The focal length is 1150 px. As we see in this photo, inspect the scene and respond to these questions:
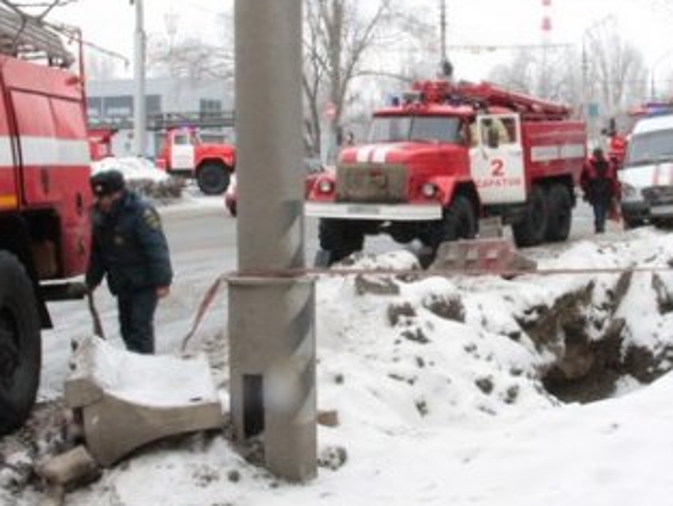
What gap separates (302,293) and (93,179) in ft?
9.93

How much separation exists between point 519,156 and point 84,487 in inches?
492

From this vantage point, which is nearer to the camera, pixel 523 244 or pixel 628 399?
pixel 628 399

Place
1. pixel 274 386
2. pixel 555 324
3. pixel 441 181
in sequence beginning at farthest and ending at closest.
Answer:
pixel 441 181
pixel 555 324
pixel 274 386

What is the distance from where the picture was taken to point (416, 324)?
8645 millimetres

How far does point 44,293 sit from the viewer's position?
7964 mm

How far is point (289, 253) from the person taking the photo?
5690 millimetres

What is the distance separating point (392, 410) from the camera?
7.10 meters

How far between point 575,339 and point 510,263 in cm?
103

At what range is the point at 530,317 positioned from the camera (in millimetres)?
10658

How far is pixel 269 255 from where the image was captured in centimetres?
568

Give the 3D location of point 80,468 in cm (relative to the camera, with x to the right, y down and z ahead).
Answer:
(-118, 100, 553)

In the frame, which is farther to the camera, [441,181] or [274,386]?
[441,181]

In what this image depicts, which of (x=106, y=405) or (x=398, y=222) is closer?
(x=106, y=405)

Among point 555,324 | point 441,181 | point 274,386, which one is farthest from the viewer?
point 441,181

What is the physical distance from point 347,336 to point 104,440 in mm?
2849

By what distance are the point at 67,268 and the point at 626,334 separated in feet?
19.4

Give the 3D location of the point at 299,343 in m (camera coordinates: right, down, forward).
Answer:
(-0.17, 0.44, 5.65)

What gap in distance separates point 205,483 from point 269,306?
0.87 m

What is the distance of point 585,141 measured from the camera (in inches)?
856

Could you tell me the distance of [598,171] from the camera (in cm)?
2126

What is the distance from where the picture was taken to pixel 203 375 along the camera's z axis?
20.7ft

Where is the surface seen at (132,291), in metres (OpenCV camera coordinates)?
(-1.43, 0.27, 8.27)
